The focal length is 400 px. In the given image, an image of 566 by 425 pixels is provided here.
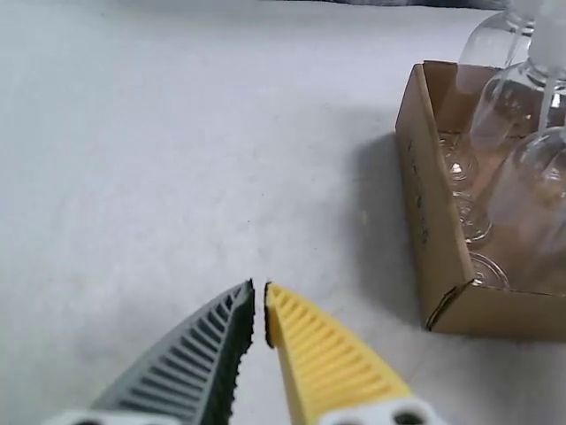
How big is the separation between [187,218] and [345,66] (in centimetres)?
18.6

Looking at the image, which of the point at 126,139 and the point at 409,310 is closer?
the point at 409,310

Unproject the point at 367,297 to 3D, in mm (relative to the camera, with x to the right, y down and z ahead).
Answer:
(41, 42, 198)

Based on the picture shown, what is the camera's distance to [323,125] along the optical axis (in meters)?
0.28

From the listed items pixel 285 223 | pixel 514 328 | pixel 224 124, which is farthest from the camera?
pixel 224 124

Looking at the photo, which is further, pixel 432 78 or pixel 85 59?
pixel 85 59

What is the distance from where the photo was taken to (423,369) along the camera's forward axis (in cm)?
17.8

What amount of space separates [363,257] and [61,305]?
15.1 cm

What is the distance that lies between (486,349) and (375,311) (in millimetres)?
52

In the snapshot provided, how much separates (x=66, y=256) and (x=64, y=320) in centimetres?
3.7

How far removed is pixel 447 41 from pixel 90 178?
1.015 ft

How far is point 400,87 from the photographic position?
1.009ft

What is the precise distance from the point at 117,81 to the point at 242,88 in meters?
0.09

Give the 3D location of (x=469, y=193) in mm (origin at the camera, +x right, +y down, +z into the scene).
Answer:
(108, -11, 234)

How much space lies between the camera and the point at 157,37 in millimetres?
339

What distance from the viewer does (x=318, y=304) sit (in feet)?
0.64

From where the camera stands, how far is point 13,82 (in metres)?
0.30

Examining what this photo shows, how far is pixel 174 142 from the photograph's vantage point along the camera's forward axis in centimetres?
26.3

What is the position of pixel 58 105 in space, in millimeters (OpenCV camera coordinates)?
(-158, -75, 281)

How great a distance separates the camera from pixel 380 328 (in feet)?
0.62

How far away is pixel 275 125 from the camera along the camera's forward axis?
27.6 cm

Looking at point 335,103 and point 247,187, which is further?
point 335,103

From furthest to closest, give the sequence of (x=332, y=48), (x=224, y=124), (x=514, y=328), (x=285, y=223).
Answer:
1. (x=332, y=48)
2. (x=224, y=124)
3. (x=285, y=223)
4. (x=514, y=328)
